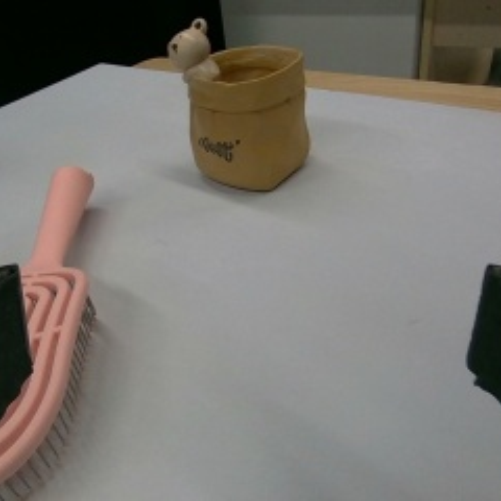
Say which is nearer to the lens: the pink hairbrush or the small tan pot.
[A] the pink hairbrush
[B] the small tan pot
-> [A] the pink hairbrush
Looking at the picture, what's the actual width of the small tan pot?
[A] 7.6 cm
[B] 5.2 cm
[C] 11.1 cm
-> [A] 7.6 cm
Next, the distance between the pink hairbrush at pixel (44, 312) and the small tan pot at pixel (249, 113).
[A] 30.9 cm
[B] 16.5 cm
-> [B] 16.5 cm
